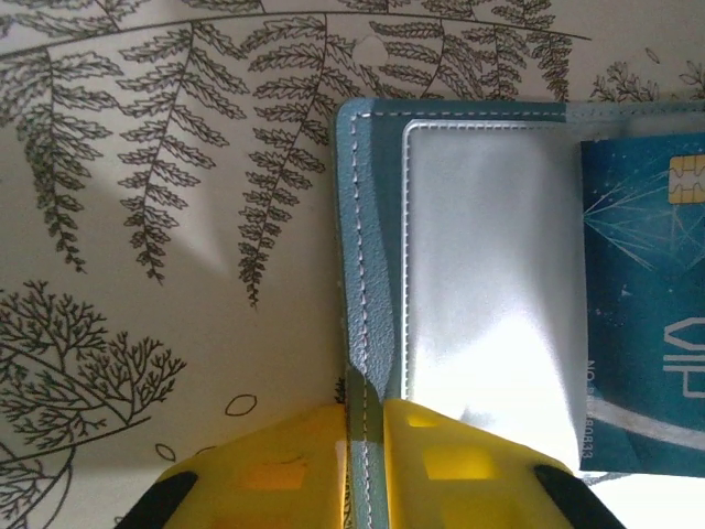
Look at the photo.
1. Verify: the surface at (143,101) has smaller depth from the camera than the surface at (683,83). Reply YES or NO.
YES
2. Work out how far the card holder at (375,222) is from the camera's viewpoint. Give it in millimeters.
I'd say 88 mm.
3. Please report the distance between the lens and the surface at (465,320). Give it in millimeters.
It's 97 mm away.
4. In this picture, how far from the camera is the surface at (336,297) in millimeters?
The camera is 90 mm from the surface at (336,297).
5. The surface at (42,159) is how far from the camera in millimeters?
Roughly 69 mm from the viewpoint.
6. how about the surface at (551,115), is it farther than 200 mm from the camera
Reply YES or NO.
NO
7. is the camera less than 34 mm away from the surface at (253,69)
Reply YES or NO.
NO
